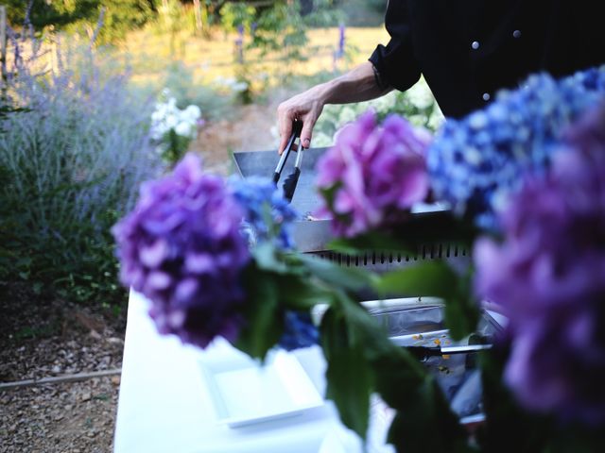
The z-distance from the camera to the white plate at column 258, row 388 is 2.4 m.
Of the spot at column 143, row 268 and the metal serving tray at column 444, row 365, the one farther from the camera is the metal serving tray at column 444, row 365.
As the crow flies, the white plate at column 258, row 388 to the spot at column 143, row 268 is 1.0 m.
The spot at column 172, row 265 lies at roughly 1.5 m from the camera.
